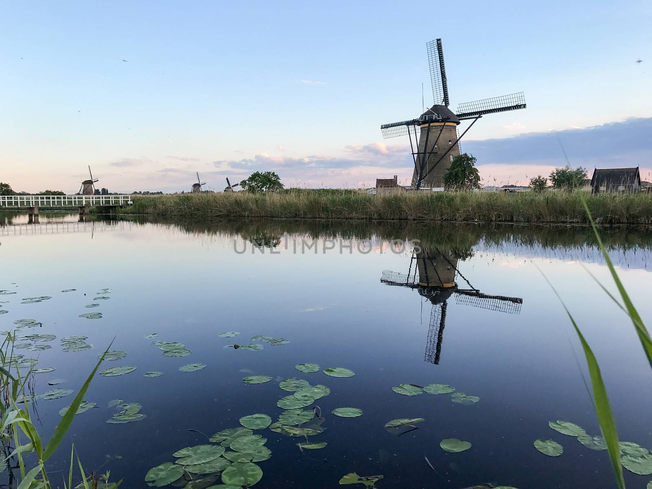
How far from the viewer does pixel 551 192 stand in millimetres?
14711

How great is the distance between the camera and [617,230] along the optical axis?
12.0 meters

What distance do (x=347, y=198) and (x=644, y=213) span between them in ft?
32.7

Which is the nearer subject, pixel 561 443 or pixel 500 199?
pixel 561 443

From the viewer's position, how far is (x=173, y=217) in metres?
23.6

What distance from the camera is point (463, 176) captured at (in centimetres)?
2347

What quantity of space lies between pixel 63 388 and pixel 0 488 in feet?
3.15

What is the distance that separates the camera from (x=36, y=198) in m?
29.4

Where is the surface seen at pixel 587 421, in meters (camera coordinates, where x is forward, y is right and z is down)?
(2.35, 1.41, 0.96)

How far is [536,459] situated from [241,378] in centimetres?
177

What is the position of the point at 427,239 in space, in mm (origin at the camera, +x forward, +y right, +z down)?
(10562, 2459, -114)

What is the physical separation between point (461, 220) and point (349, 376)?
1365 cm

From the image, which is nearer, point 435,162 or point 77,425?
point 77,425

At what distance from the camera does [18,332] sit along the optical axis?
380 centimetres

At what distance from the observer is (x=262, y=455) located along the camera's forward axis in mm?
2029

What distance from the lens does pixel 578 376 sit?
2.98 metres

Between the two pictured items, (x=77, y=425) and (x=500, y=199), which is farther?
(x=500, y=199)

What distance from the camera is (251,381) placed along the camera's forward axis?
283cm

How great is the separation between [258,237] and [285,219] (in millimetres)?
6871

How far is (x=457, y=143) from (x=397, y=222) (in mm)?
12615

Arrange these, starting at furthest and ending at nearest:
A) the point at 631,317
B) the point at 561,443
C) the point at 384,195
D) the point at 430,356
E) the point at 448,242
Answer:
1. the point at 384,195
2. the point at 448,242
3. the point at 430,356
4. the point at 561,443
5. the point at 631,317

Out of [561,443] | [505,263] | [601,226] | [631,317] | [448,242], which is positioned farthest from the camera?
[601,226]

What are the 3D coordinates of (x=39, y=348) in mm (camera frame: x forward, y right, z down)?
(3422, -2252, 819)
